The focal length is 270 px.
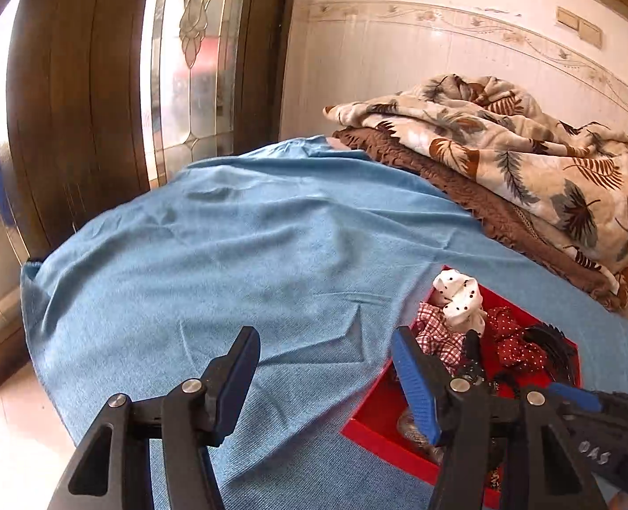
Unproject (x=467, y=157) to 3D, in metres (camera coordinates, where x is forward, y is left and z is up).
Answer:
(0.454, -0.304, 0.198)

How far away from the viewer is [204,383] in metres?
0.075

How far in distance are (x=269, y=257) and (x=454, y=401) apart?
0.938 ft

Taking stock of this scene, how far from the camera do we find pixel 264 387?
19.5cm

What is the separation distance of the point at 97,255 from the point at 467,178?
675mm

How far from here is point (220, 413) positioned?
6.6 centimetres

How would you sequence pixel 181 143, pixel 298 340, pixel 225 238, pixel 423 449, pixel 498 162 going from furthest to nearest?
pixel 181 143 > pixel 498 162 > pixel 225 238 > pixel 298 340 > pixel 423 449

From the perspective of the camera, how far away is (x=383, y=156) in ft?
2.066

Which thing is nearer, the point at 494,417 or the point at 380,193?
the point at 494,417

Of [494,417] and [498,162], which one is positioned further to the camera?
[498,162]

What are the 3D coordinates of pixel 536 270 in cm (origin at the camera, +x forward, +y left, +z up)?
(39.9, -43.4, -2.8)

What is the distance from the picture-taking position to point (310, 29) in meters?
0.839

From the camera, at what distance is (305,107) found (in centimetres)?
105.3

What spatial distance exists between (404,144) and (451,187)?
148 mm

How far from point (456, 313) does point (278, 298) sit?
18.4 cm

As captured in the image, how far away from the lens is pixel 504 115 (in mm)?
500

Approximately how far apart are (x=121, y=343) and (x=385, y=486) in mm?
258

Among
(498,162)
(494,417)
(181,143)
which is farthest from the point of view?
(181,143)

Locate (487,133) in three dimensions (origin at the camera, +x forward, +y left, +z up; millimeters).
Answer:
(458, -373, 267)

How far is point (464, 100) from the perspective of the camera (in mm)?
613

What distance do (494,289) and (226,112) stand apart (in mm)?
965

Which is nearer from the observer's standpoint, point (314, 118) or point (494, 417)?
point (494, 417)

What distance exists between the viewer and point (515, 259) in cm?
41.4
